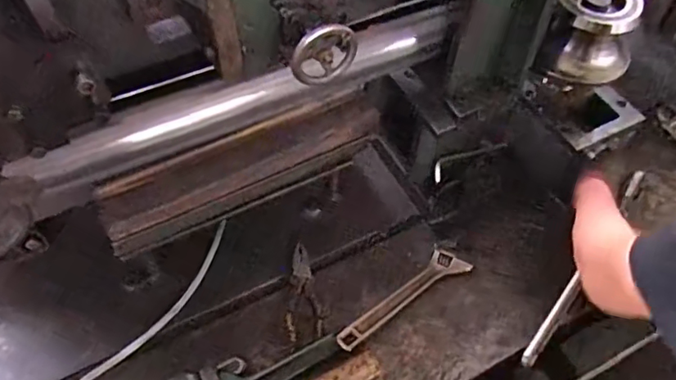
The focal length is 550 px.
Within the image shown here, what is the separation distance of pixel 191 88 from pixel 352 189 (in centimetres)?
40.0

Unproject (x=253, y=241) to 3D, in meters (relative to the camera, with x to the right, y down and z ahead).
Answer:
(-0.157, 0.095, 1.022)

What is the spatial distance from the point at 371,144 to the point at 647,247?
58.2cm

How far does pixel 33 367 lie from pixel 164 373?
0.235 m

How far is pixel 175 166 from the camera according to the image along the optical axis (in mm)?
799

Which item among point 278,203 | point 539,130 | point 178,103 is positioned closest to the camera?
point 178,103

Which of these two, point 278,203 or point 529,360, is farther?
point 278,203

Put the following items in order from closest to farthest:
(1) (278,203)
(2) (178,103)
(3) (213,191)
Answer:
(2) (178,103) → (3) (213,191) → (1) (278,203)

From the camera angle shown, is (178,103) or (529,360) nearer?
(178,103)

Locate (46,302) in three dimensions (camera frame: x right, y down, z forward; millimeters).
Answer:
(-511, 197, 967)

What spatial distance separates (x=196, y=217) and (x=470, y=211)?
481mm

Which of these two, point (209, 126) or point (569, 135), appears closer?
point (209, 126)

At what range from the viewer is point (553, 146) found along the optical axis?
0.950 meters

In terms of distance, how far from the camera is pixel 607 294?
623mm

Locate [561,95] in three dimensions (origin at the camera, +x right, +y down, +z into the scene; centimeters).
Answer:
(38.2, -16.2, 94.6)

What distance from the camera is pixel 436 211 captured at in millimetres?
1002

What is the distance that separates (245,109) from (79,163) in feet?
0.795

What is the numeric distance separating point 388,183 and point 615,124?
0.401 meters

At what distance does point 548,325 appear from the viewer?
87.7cm

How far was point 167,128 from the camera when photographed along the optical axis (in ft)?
2.479

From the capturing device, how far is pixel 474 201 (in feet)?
3.270

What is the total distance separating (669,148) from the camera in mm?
1125

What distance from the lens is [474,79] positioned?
810mm
